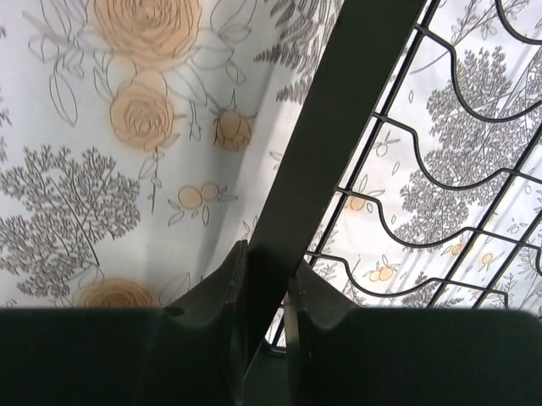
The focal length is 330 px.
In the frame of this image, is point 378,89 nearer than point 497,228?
Yes

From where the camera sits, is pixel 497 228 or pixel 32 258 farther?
pixel 497 228

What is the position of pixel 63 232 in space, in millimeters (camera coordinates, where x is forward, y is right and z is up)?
(157, -99, -12)

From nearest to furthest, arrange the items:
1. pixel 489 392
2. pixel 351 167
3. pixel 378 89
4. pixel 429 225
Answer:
pixel 489 392
pixel 378 89
pixel 351 167
pixel 429 225

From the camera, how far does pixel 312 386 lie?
60 millimetres

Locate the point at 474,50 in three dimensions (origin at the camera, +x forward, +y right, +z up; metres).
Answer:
(0.163, 0.101, 0.078)

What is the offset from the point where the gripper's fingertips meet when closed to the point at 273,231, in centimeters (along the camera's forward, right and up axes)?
(-3.5, 0.2, 1.1)

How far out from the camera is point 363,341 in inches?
1.26

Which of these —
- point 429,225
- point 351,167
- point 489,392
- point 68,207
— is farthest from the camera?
point 429,225

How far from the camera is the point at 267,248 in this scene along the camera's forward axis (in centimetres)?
11.7

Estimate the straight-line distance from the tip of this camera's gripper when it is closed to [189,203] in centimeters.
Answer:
4.7

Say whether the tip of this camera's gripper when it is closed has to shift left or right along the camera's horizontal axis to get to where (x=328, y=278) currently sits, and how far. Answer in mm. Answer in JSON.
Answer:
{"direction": "right", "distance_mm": 37}

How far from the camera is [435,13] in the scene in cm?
15.1

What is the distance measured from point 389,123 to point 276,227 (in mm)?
96

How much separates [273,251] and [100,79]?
98mm

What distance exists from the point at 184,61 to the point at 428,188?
0.15 meters

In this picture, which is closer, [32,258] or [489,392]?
[489,392]

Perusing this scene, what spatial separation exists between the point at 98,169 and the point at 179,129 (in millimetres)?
40

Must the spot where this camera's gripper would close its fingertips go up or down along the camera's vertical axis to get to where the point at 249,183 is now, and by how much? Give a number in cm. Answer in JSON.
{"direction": "up", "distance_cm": 3.1}

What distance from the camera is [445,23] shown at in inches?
6.07

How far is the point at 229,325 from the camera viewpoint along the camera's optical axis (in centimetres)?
6.5

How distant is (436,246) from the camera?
216 millimetres

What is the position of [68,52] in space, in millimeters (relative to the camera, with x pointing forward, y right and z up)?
(127, -78, 60)

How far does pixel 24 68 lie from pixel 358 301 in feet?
0.71

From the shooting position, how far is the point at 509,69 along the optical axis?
172mm

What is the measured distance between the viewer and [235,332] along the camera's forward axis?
7.1cm
